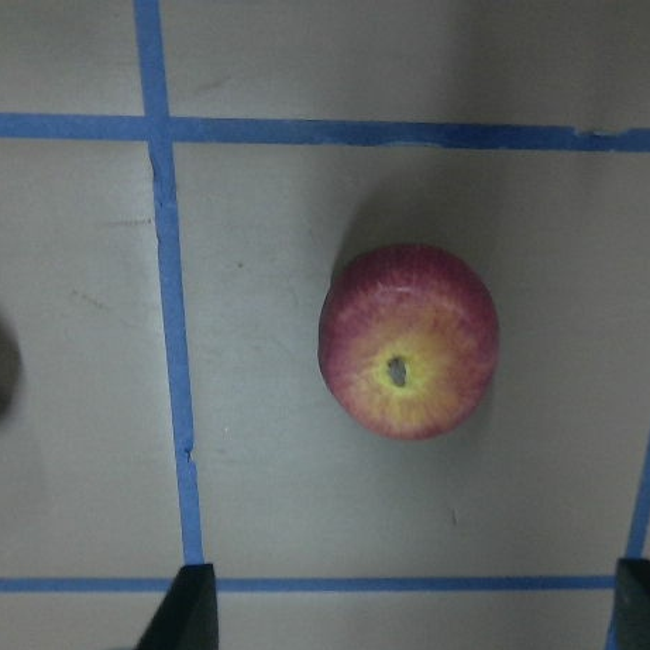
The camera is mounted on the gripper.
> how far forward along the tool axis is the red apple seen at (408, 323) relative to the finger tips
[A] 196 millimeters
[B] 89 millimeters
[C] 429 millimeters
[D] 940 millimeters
B
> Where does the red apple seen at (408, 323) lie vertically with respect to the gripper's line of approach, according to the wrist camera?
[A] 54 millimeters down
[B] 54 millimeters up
B
